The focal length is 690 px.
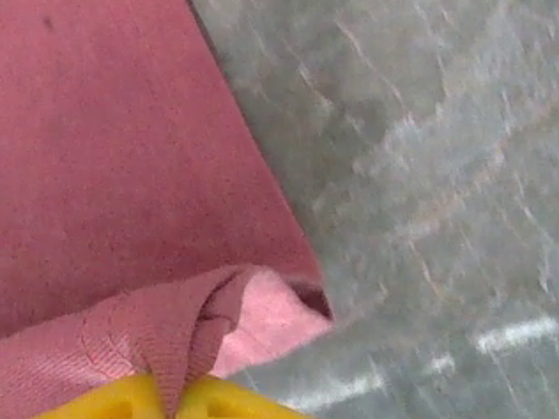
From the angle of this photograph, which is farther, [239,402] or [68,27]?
[68,27]

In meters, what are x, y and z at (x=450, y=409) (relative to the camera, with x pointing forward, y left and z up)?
(0.208, -0.047, -0.055)

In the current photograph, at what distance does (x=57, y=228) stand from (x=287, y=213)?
66 millimetres

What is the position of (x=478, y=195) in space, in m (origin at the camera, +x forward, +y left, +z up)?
(0.192, -0.052, 0.004)

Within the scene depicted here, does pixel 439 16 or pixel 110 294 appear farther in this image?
pixel 110 294

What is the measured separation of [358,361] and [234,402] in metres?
0.127

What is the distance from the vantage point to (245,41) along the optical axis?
0.598 feet

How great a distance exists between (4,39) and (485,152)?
0.133m

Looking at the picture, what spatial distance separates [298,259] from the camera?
19.6cm

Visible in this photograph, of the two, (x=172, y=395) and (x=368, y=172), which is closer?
(x=172, y=395)

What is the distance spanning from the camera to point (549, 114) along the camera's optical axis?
186mm

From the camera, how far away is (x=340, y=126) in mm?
188

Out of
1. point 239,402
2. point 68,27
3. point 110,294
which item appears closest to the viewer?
point 239,402

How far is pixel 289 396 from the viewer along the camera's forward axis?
0.209 metres

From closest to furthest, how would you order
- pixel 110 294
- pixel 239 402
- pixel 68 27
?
pixel 239 402 < pixel 68 27 < pixel 110 294

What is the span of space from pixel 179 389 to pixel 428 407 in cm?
13.9

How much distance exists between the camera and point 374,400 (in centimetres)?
20.8

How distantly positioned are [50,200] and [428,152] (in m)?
0.105

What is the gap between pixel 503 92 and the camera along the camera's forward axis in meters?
0.185

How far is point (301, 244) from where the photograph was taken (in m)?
0.196

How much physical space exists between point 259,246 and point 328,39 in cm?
5.9

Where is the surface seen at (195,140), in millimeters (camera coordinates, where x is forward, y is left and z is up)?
(188, 23, 19)

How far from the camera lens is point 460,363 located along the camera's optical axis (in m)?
0.205
